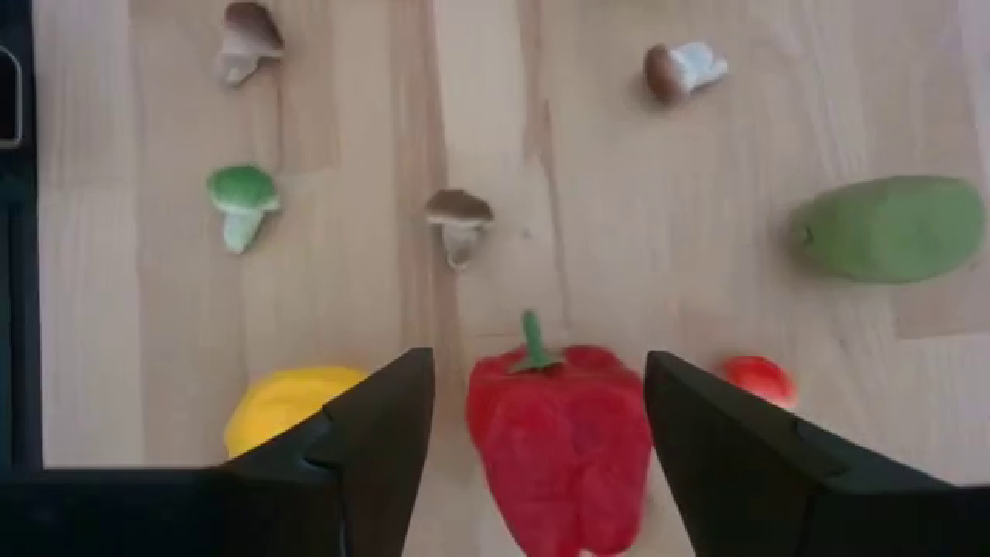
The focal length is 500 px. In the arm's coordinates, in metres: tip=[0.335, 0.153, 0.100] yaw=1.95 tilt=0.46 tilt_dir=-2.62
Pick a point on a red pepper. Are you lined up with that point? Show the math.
Red pepper: at (559, 441)
Where the gripper would land: (543, 352)
Error right in the picture: about 0.005 m
Error up in the picture: about -0.026 m
Picture right, in the arm's axes = (cos(yaw), sin(yaw)) = (cos(1.95), sin(1.95)) = (-0.370, 0.929)
Picture up, in the arm's axes = (-sin(yaw), cos(yaw)) = (-0.929, -0.370)
Move = error right * picture right + error up * picture up = 0.005 * (-0.370, 0.929) + (-0.026) * (-0.929, -0.370) = (0.022, 0.014) m
New position = tip + move = (0.335, 0.153) + (0.022, 0.014) = (0.357, 0.167) m
Distance to move = sqrt(0.022^2 + 0.014^2) = 0.026 m
Lined up (within 0.02 m)? 0.026 >= 0.02, so no
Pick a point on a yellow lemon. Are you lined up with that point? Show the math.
Yellow lemon: at (286, 406)
Where the gripper would land: (543, 352)
Error right in the picture: about -0.089 m
Error up in the picture: about -0.019 m
Picture right, in the arm's axes = (cos(yaw), sin(yaw)) = (cos(1.95), sin(1.95)) = (-0.370, 0.929)
Picture up, in the arm's axes = (-sin(yaw), cos(yaw)) = (-0.929, -0.370)
Move = error right * picture right + error up * picture up = -0.089 * (-0.370, 0.929) + (-0.019) * (-0.929, -0.370) = (0.051, -0.076) m
New position = tip + move = (0.335, 0.153) + (0.051, -0.076) = (0.386, 0.077) m
Distance to move = sqrt(0.051^2 + (-0.076)^2) = 0.092 m
Lined up (within 0.02 m)? 0.092 >= 0.02, so no
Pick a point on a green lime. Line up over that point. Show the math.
Green lime: at (890, 228)
Where the gripper would land: (543, 352)
Error right in the picture: about 0.127 m
Error up in the picture: about 0.045 m
Picture right, in the arm's axes = (cos(yaw), sin(yaw)) = (cos(1.95), sin(1.95)) = (-0.370, 0.929)
Picture up, in the arm's axes = (-sin(yaw), cos(yaw)) = (-0.929, -0.370)
Move = error right * picture right + error up * picture up = 0.127 * (-0.370, 0.929) + 0.045 * (-0.929, -0.370) = (-0.089, 0.101) m
New position = tip + move = (0.335, 0.153) + (-0.089, 0.101) = (0.246, 0.254) m
Distance to move = sqrt((-0.089)^2 + 0.101^2) = 0.135 m
Lined up before moving (within 0.02 m)? 0.135 >= 0.02, so no
